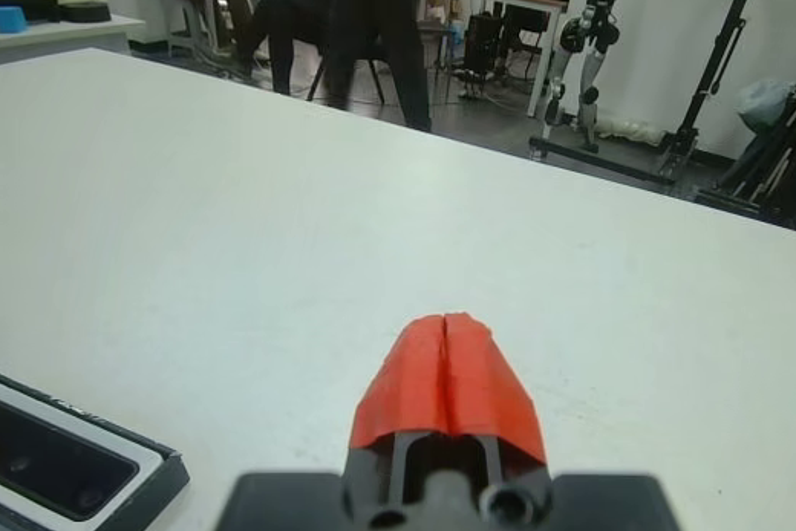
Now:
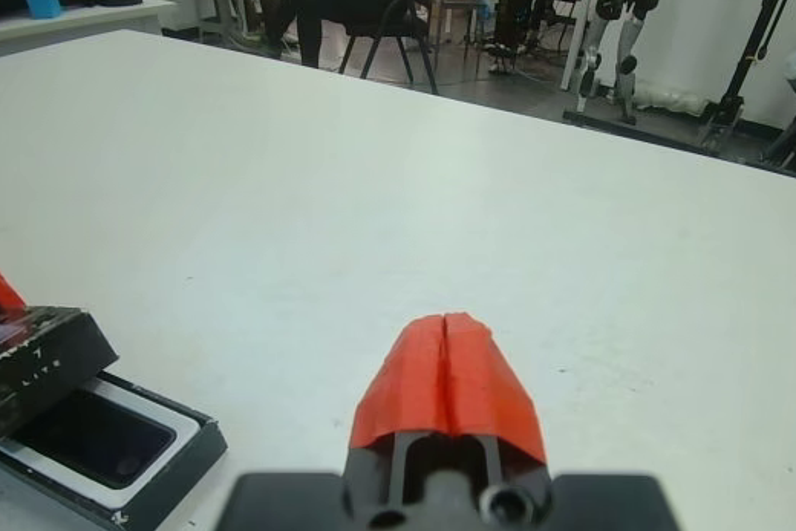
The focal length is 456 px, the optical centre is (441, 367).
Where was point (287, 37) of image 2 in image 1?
[258, 54]
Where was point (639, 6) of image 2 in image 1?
[600, 41]
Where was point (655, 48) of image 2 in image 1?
[616, 80]
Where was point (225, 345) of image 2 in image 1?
[189, 374]
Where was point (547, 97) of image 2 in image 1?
[514, 123]
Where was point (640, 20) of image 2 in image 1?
[602, 54]
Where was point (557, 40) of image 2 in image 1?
[524, 68]
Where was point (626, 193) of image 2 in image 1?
[581, 227]
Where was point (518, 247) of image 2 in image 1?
[478, 278]
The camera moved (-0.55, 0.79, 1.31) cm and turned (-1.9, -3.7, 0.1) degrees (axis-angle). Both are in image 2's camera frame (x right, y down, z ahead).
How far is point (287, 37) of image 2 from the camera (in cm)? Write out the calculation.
In image 1: (258, 54)
Lens distortion: small
With the camera's turn undone = (258, 54) rotated by (1.9, 3.7, -0.1) degrees = (287, 39)
Disparity in y = 39 − 37 = 2 px, too small to triangulate
Estimated depth ≈ 264.0 cm
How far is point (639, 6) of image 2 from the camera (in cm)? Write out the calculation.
In image 1: (600, 41)
Lens distortion: small
With the camera's turn undone = (600, 41) rotated by (1.9, 3.7, -0.1) degrees = (638, 8)
Disparity in y = 8 − 6 = 2 px, too small to triangulate
Estimated depth ≈ 259.8 cm
